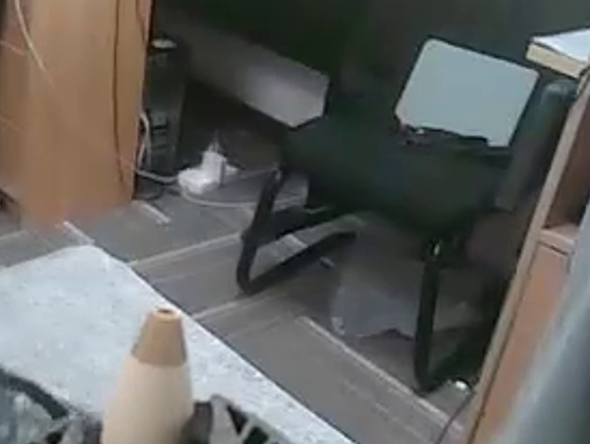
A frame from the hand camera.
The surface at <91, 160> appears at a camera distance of 2.15 meters.
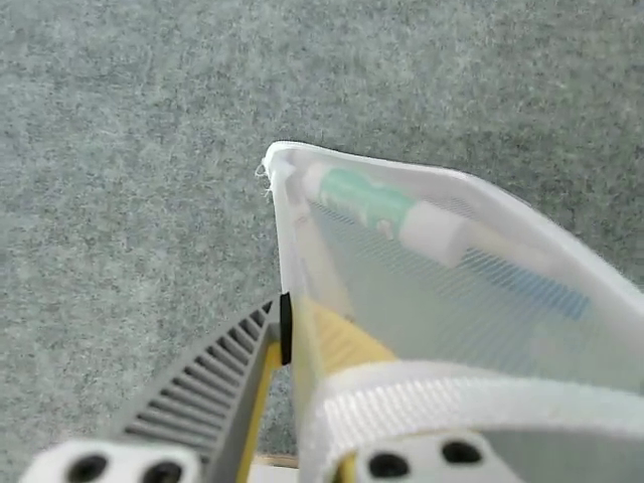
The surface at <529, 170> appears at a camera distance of 0.28 meters.
